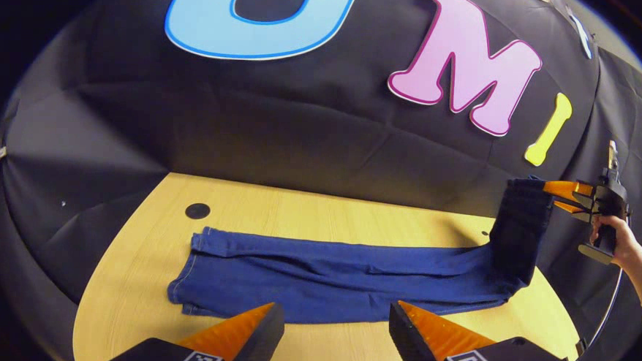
How far off is the jeans at (x=322, y=278) from whoever took this picture? [inches] No need to be exact. Answer in JSON.
=> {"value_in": 14}
Measure the straight-line distance from the jeans at (x=322, y=278) to the spot at pixel (x=241, y=110). [inches] No need to be exact. Answer in JSON.
=> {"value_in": 14}
Please report the distance between the lens and the spot at pixel (x=246, y=231). [inches] No need to be exact. Answer in JSON.
=> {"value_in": 18}
